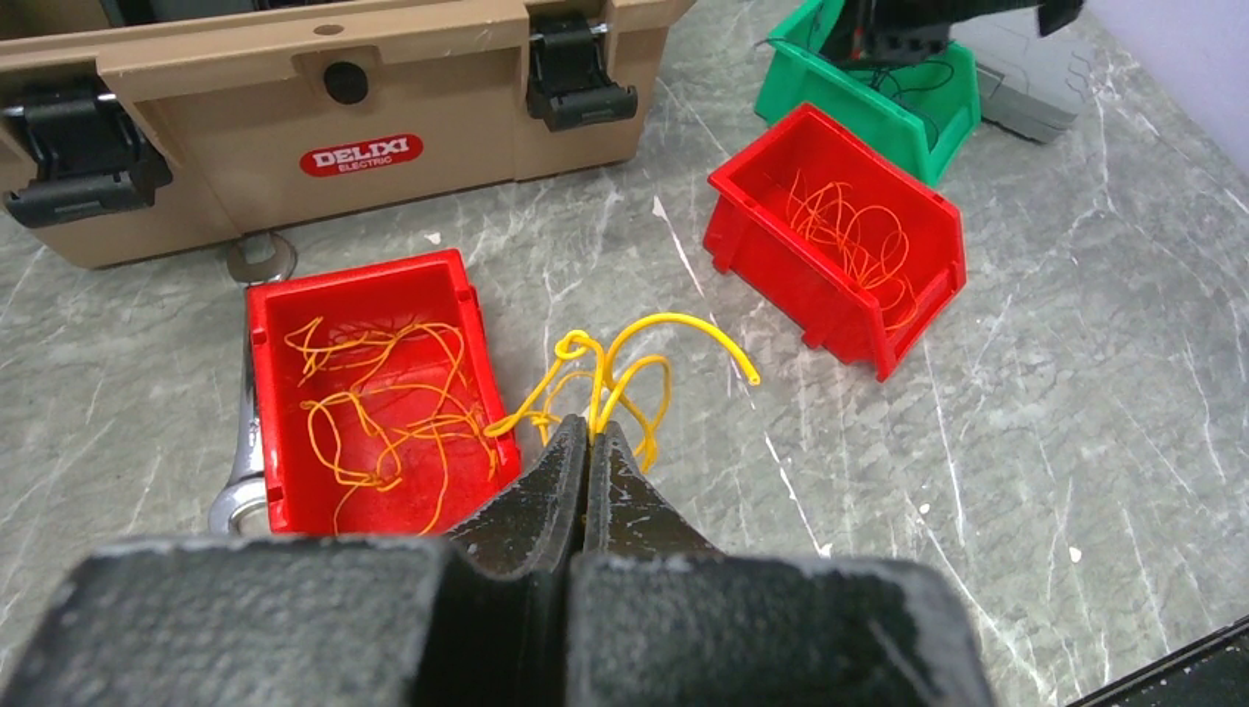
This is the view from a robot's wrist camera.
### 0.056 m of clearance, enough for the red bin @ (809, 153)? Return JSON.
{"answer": false}

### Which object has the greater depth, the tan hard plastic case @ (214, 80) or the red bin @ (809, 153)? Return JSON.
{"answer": "red bin"}

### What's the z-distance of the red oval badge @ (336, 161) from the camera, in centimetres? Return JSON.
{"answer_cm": 41.6}

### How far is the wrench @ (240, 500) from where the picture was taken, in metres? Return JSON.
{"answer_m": 0.369}

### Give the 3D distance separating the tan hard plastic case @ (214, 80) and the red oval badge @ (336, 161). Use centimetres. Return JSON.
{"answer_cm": 10.5}

